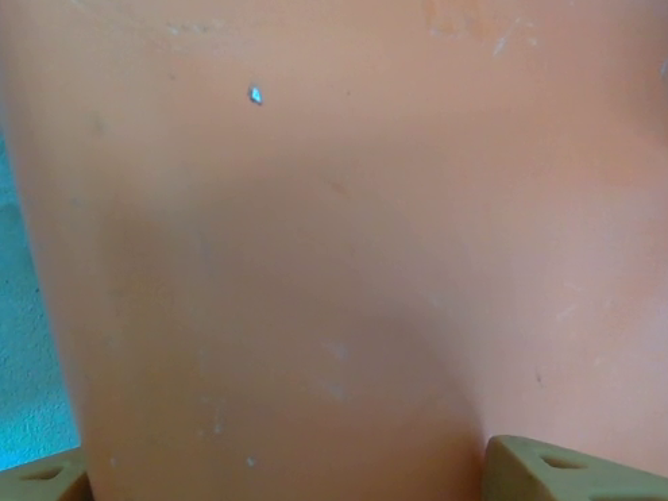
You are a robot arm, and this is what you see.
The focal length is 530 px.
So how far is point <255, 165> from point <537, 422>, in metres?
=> approx. 0.072 m
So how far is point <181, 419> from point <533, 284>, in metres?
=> approx. 0.068 m
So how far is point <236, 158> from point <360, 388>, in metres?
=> approx. 0.039 m
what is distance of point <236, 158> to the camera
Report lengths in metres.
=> approx. 0.073 m
